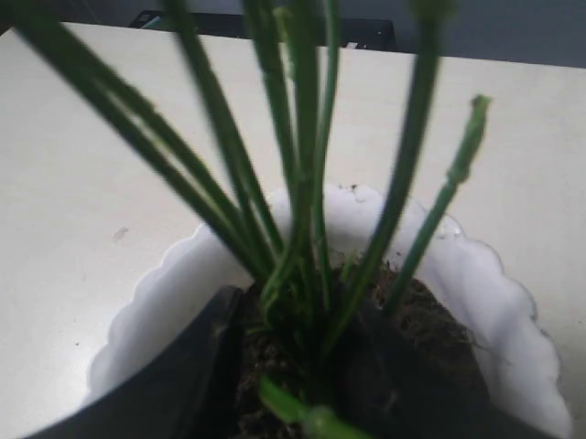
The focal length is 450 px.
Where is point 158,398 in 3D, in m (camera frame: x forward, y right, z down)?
(0.069, -0.020, 0.030)

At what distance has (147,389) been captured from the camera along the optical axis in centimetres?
7.2

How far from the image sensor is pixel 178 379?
7.5 centimetres

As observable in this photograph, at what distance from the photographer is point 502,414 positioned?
2.61 inches

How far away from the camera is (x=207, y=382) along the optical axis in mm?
76

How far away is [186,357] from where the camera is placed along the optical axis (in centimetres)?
8.3

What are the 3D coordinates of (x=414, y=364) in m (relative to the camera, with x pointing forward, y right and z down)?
(0.082, 0.022, 0.029)

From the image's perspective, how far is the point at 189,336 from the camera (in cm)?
9.0

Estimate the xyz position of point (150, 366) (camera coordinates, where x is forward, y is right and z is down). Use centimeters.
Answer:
(8.0, -2.5, 2.9)

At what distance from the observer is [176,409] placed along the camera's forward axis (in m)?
0.07

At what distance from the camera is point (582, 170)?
28.3cm

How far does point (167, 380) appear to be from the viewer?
7.5 centimetres

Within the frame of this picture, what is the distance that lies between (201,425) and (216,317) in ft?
0.09
